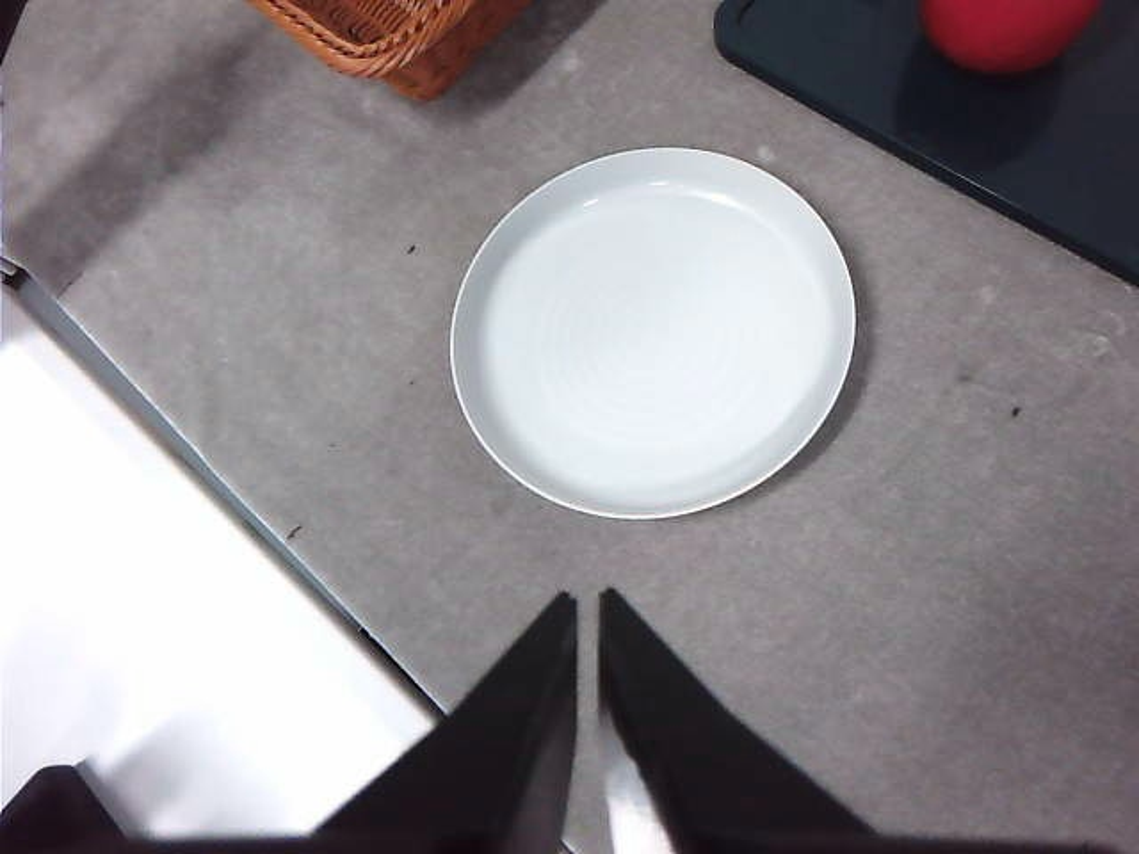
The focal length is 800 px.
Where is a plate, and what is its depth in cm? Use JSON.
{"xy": [654, 331], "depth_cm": 38.1}
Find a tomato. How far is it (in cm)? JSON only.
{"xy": [1001, 29], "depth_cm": 34.2}
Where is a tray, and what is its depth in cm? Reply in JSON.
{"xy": [961, 125], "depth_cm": 38.0}
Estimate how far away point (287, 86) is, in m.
0.484
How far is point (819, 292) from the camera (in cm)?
36.5
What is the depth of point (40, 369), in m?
0.453
